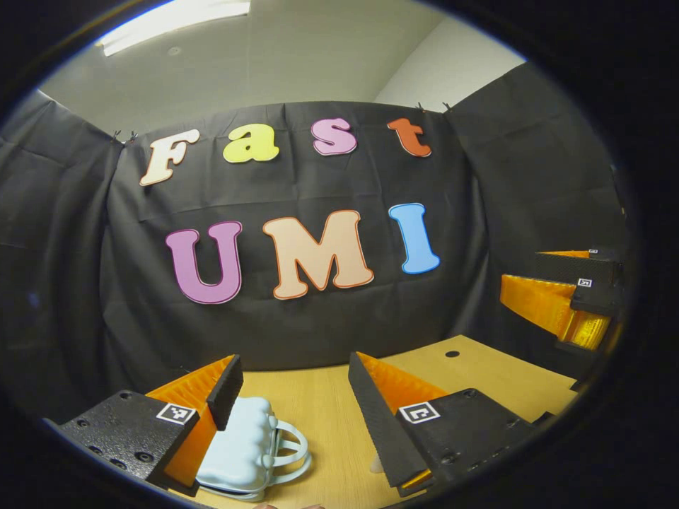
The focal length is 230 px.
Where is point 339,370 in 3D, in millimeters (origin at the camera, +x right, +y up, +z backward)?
(18, -475, -722)

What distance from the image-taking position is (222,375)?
9.9 centimetres

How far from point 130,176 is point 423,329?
1457 mm

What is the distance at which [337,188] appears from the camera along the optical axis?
0.782 meters

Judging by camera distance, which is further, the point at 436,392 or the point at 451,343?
the point at 451,343

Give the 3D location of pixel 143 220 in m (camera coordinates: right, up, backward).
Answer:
(-0.753, 0.163, -0.632)

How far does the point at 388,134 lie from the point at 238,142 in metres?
0.644

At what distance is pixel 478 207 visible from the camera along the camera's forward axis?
84.0cm

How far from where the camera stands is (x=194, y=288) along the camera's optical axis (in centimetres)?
64.2

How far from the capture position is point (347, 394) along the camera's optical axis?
1.846 feet

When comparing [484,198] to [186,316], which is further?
[484,198]

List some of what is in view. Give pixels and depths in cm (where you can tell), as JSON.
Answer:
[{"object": "wooden table", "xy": [311, 410], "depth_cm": 48.5}, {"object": "small pale-blue suitcase", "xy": [240, 448]}]

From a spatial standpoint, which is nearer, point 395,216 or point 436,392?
point 436,392

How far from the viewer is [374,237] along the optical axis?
775 millimetres

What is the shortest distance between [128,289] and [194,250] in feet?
1.270

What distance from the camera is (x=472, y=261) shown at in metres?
0.815

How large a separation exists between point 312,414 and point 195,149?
3.828 feet

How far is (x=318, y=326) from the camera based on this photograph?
2.331 ft
